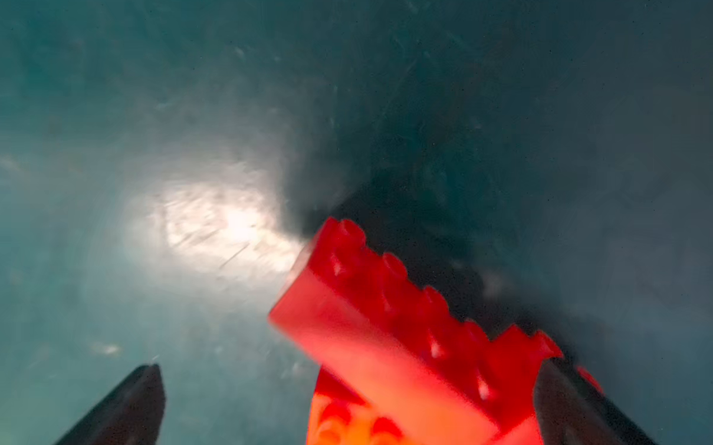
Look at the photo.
Input: Which is further off, the spot at pixel (x=168, y=270) or the spot at pixel (x=647, y=189)?
Output: the spot at pixel (x=168, y=270)
Input: How far apart are the spot at pixel (x=419, y=342) and the spot at pixel (x=647, y=189) in real space, point to point?
Output: 0.074 metres
Input: Give the depth of the spot at pixel (x=50, y=158) relative to the camera.
Output: 0.129 metres
Input: Calculate the distance from the spot at pixel (x=391, y=151) to the spot at pixel (x=502, y=406).
Output: 0.069 metres
Input: Work out how far the spot at pixel (x=155, y=197) is from the camera's viewpoint.
Output: 0.131 metres
Input: How far back from the lens is the spot at pixel (x=419, y=342)?
Output: 0.104 metres
